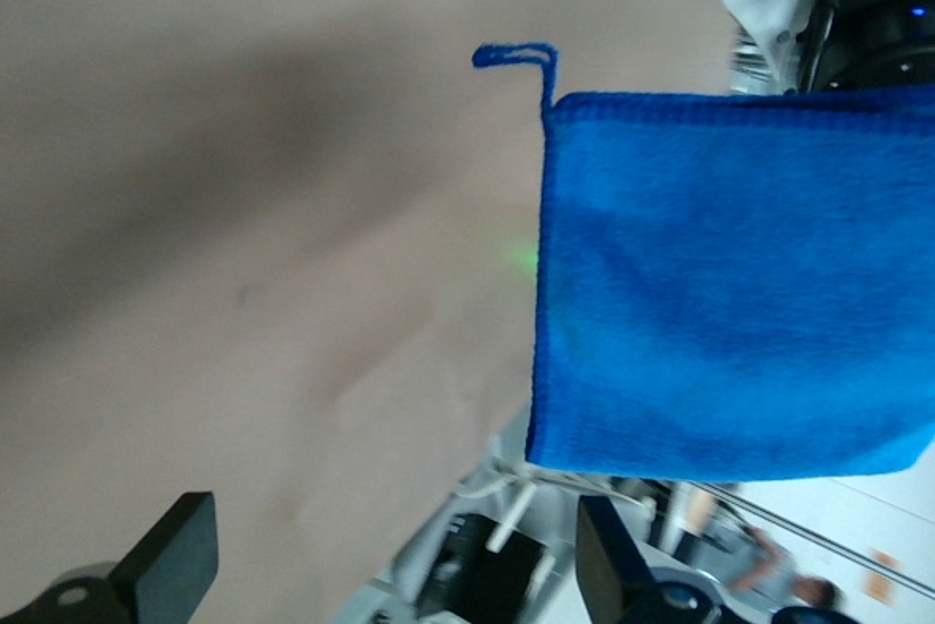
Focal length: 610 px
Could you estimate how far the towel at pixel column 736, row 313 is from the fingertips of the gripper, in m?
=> 0.16 m
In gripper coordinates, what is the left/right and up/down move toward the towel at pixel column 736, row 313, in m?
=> right by 0.13 m; up by 0.05 m
